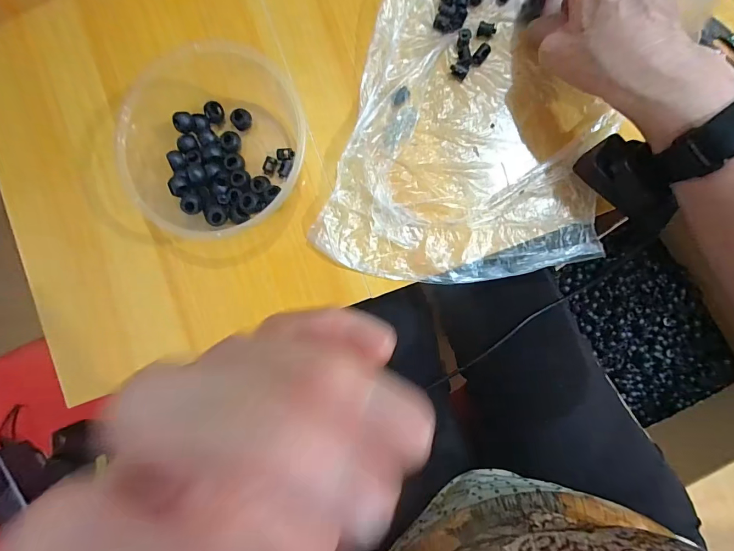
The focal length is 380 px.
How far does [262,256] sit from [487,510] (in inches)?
10.58

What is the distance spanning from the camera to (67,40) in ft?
1.140

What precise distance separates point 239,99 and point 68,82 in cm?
17.6

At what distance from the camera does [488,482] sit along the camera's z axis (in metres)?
0.353

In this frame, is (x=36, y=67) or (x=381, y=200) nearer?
(x=381, y=200)

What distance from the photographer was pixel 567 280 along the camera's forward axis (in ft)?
2.181

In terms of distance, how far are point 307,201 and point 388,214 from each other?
0.072 m

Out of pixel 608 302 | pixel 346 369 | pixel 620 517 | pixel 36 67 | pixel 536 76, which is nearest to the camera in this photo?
pixel 346 369

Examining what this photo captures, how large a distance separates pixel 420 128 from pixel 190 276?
238 millimetres

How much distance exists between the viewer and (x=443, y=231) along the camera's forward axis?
31.0 cm

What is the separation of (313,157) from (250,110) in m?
0.068

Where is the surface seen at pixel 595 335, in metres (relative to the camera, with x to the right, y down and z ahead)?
(0.386, 0.101, 0.643)

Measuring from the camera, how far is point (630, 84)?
0.223m

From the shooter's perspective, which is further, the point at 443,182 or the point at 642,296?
the point at 642,296

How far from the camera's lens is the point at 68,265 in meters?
0.337

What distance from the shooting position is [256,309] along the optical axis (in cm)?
32.7

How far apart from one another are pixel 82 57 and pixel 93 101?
0.136 ft

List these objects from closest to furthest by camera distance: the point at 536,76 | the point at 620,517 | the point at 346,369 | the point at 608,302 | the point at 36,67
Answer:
1. the point at 346,369
2. the point at 620,517
3. the point at 536,76
4. the point at 36,67
5. the point at 608,302

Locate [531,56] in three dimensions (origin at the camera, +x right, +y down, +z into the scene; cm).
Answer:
(13.0, -17.3, 30.0)

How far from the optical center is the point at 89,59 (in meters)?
0.346

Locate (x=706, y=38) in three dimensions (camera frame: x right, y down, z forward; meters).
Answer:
(0.261, -0.182, 0.294)

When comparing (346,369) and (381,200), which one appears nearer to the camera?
(346,369)

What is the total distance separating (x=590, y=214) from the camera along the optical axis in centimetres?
29.5
